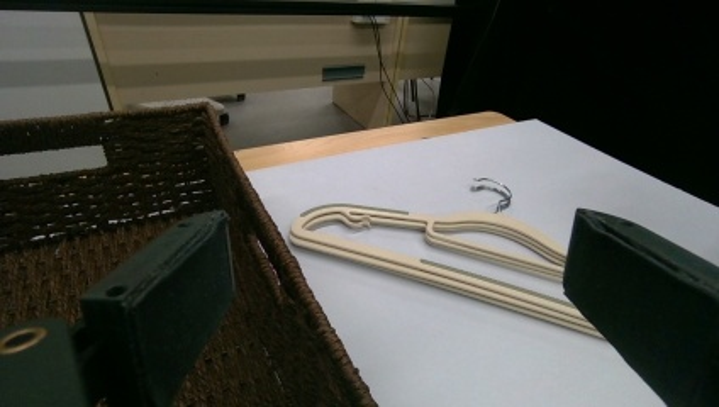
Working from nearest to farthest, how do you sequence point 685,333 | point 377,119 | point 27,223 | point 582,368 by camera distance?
point 685,333 → point 582,368 → point 27,223 → point 377,119

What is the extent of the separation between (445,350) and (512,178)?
32.5cm

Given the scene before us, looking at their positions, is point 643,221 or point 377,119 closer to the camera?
point 643,221

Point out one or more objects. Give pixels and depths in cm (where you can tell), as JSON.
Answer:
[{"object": "hanger", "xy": [441, 273]}, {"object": "basket wall", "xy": [128, 185], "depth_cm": 34.5}]

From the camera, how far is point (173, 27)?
1243mm

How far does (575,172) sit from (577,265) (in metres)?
0.56

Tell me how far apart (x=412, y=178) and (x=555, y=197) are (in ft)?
0.65

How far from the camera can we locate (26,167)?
3.875ft

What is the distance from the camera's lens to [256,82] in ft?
4.85

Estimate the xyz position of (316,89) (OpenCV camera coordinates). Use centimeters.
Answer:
(-28.2, -76.6, 247.2)

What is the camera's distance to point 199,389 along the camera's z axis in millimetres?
243

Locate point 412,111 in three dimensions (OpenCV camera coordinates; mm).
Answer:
(310, -519, 2081)

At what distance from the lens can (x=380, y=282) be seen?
343 mm

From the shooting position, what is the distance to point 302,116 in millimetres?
2090

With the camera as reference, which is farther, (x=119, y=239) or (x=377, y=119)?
(x=377, y=119)

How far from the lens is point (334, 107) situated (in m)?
2.25

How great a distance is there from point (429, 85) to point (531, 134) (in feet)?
5.21

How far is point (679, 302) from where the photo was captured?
0.06 meters
